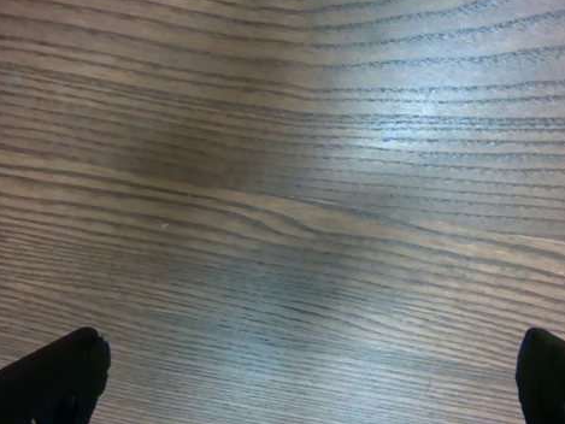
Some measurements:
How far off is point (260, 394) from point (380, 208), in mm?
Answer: Around 122 mm.
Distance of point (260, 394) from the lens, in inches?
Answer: The depth is 8.5 in.
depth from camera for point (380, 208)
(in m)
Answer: It's roughly 0.185 m from the lens.
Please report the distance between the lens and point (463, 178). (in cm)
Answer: Around 17.7 cm.
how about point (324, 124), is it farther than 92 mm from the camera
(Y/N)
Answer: Y.
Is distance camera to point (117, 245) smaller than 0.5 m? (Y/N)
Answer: Y.
